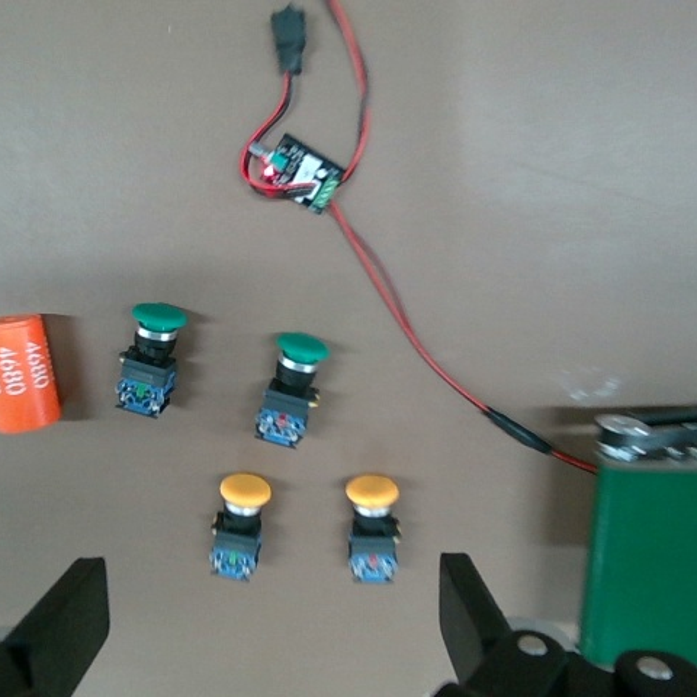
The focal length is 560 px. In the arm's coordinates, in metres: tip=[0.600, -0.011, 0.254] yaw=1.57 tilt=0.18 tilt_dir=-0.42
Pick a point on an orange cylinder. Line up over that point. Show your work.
Orange cylinder: at (15, 366)
Where the gripper would land: (323, 357)
Error right in the picture ≈ -0.219 m
Error up in the picture ≈ -0.004 m
Picture right, in the arm's axes = (cos(yaw), sin(yaw)) = (cos(1.57), sin(1.57)) = (0.001, 1.000)
Picture up, in the arm's axes = (-sin(yaw), cos(yaw)) = (-1.000, 0.001)
Move = error right * picture right + error up * picture up = -0.219 * (0.001, 1.000) + (-0.004) * (-1.000, 0.001) = (0.004, -0.219) m
New position = tip + move = (0.600, -0.011) + (0.004, -0.219) = (0.604, -0.230) m
Length of the move = sqrt(0.004^2 + (-0.219)^2) = 0.219 m
Lined up before the move (within 0.02 m)? 0.219 >= 0.02, so no
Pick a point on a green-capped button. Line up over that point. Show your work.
Green-capped button: at (305, 349)
Where the gripper would land: (323, 357)
Error right in the picture ≈ -0.012 m
Error up in the picture ≈ 0.006 m
Picture right, in the arm's axes = (cos(yaw), sin(yaw)) = (cos(1.57), sin(1.57)) = (0.001, 1.000)
Picture up, in the arm's axes = (-sin(yaw), cos(yaw)) = (-1.000, 0.001)
Move = error right * picture right + error up * picture up = -0.012 * (0.001, 1.000) + 0.006 * (-1.000, 0.001) = (-0.006, -0.012) m
New position = tip + move = (0.600, -0.011) + (-0.006, -0.012) = (0.594, -0.023) m
Length of the move = sqrt((-0.006)^2 + (-0.012)^2) = 0.013 m
Lined up before the move (within 0.02 m)? 0.013 < 0.02, so yes
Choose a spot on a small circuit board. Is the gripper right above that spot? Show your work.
Small circuit board: at (294, 163)
Where the gripper would land: (323, 357)
Error right in the picture ≈ -0.019 m
Error up in the picture ≈ 0.131 m
Picture right, in the arm's axes = (cos(yaw), sin(yaw)) = (cos(1.57), sin(1.57)) = (0.001, 1.000)
Picture up, in the arm's axes = (-sin(yaw), cos(yaw)) = (-1.000, 0.001)
Move = error right * picture right + error up * picture up = -0.019 * (0.001, 1.000) + 0.131 * (-1.000, 0.001) = (-0.131, -0.019) m
New position = tip + move = (0.600, -0.011) + (-0.131, -0.019) = (0.469, -0.030) m
Length of the move = sqrt((-0.131)^2 + (-0.019)^2) = 0.132 m
Lined up (within 0.02 m)? 0.132 >= 0.02, so no
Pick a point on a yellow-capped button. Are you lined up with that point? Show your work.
Yellow-capped button: at (373, 492)
Where the gripper would land: (323, 357)
Error right in the picture ≈ 0.037 m
Error up in the picture ≈ -0.106 m
Picture right, in the arm's axes = (cos(yaw), sin(yaw)) = (cos(1.57), sin(1.57)) = (0.001, 1.000)
Picture up, in the arm's axes = (-sin(yaw), cos(yaw)) = (-1.000, 0.001)
Move = error right * picture right + error up * picture up = 0.037 * (0.001, 1.000) + (-0.106) * (-1.000, 0.001) = (0.106, 0.037) m
New position = tip + move = (0.600, -0.011) + (0.106, 0.037) = (0.706, 0.026) m
Length of the move = sqrt(0.106^2 + 0.037^2) = 0.112 m
Lined up (within 0.02 m)? 0.112 >= 0.02, so no
